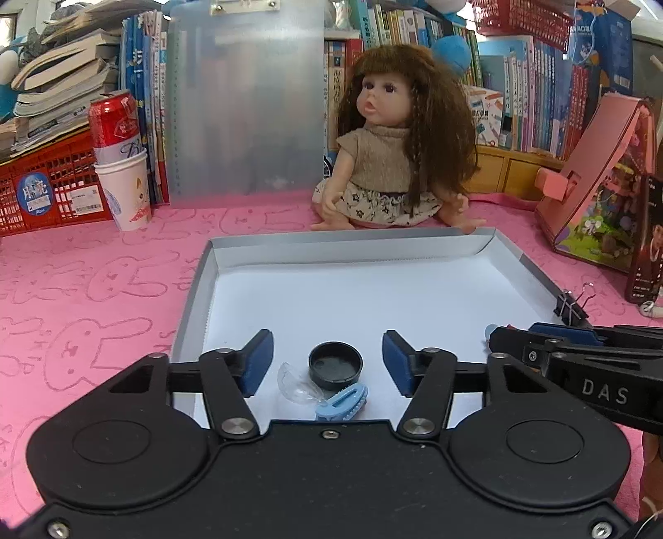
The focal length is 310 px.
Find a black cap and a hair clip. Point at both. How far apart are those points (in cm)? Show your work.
Black cap: pixel (335, 365), depth ≈ 19.1 cm
Hair clip: pixel (341, 401), depth ≈ 16.6 cm
Offset across the image ≈ 1.4 cm
Depth offset = 19.1 − 16.6 = 2.5 cm
Distance = √(offset across the image² + depth offset²) = √(1.4² + 2.5²) = 2.9 cm
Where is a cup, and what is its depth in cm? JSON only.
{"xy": [126, 191], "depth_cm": 32.7}
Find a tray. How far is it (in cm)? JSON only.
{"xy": [194, 290], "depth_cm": 21.3}
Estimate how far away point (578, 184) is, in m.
0.313
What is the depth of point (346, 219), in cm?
35.0
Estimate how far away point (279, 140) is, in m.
0.407
